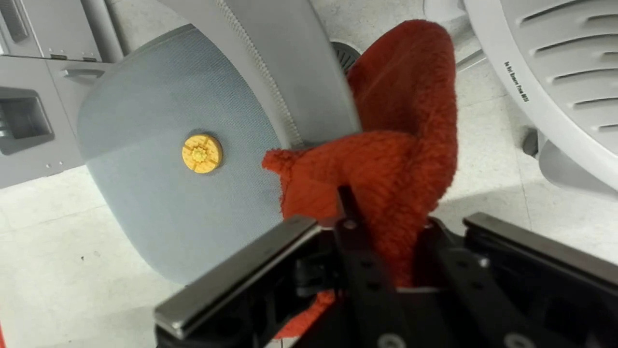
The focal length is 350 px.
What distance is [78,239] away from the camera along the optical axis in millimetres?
1335

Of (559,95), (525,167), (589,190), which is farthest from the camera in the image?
(525,167)

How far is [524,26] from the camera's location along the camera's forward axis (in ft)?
1.27

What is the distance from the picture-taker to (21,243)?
1.39m

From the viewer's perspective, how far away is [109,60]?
3.349ft

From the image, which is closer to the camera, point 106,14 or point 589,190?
point 589,190

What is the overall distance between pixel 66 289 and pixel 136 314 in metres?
0.31

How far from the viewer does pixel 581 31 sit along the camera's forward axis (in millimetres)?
354

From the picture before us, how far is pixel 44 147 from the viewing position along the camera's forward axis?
29.52 inches

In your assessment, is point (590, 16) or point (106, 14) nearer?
point (590, 16)

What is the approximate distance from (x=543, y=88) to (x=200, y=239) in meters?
0.62

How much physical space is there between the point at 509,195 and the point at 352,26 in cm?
64.7

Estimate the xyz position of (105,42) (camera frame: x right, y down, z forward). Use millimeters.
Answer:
(-583, -377, 1019)

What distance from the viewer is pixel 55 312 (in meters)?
1.44

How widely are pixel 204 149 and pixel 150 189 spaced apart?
0.523 ft

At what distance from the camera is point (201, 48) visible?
624mm

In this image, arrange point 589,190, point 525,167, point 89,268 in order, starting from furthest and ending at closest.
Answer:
point 89,268 → point 525,167 → point 589,190

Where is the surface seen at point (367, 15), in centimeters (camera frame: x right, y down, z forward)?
(16.0, -43.1, 96.5)

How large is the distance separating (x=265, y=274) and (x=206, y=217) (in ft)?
2.04

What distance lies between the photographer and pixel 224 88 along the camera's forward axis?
2.078 feet

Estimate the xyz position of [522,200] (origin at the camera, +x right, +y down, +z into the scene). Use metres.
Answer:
(0.598, 0.074, 0.993)

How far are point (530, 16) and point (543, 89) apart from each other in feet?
0.28

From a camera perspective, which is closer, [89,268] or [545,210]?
[545,210]
